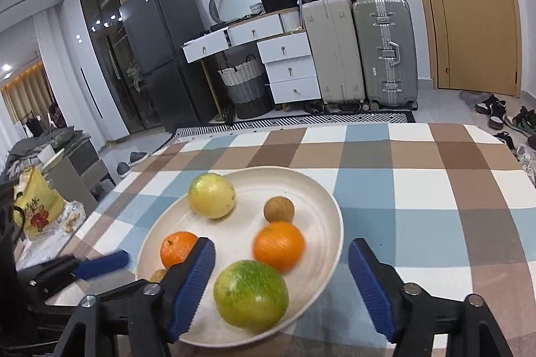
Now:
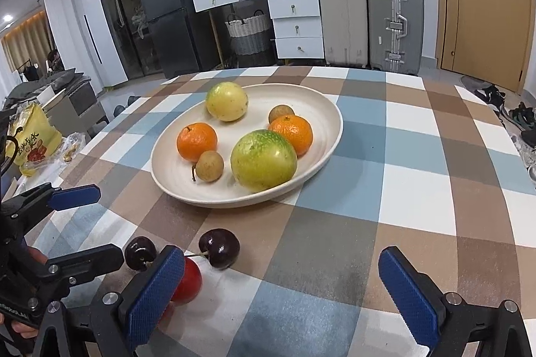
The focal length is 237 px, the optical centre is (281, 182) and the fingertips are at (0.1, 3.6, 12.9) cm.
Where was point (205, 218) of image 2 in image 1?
[196, 353]
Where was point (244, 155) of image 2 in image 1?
[225, 300]
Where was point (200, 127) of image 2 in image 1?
[182, 238]
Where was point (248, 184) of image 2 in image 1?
[235, 327]
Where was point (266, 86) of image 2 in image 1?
[255, 171]
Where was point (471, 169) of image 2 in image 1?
[494, 247]
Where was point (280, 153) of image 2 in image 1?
[263, 297]
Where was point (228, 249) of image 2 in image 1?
out of view
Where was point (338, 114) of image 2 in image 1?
[336, 208]
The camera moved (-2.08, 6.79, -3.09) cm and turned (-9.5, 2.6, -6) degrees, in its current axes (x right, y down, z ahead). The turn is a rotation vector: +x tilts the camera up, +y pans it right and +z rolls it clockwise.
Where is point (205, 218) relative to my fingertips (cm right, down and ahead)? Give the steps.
Same point in image 1: (196, 353)
Lens distortion: too large to triangulate
Depth ≈ 20.2 cm
Right of the camera ≈ -6.8 cm
Down from the camera ≈ 3.2 cm
Offset = (right, down, depth) - fingertips = (-6.8, 3.2, 20.2) - (0.1, 3.6, 12.9) = (-6.9, -0.4, 7.3) cm
Would closing now pinch that exact spot? no
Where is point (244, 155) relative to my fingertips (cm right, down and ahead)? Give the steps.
Same point in image 1: (225, 300)
Lens distortion: too large to triangulate
Depth ≈ 17.7 cm
Right of the camera = (x - centre x) · depth / focal length = (244 - 281) · 17.7 / 237 = -2.8 cm
Down from the camera = (y - centre y) · depth / focal length = (155 - 182) · 17.7 / 237 = -2.0 cm
Offset = (right, down, depth) - fingertips = (-2.8, -2.0, 17.7) - (0.1, 3.6, 12.9) = (-2.9, -5.6, 4.8) cm
Would closing now pinch that exact spot? no
